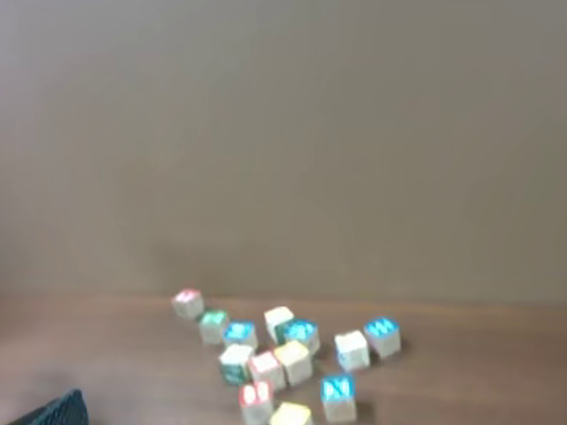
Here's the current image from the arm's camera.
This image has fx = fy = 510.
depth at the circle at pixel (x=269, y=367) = 0.544 m.
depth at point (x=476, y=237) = 0.601 m.
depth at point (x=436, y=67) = 0.548 m.
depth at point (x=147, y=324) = 0.743 m.
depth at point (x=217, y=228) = 0.743 m.
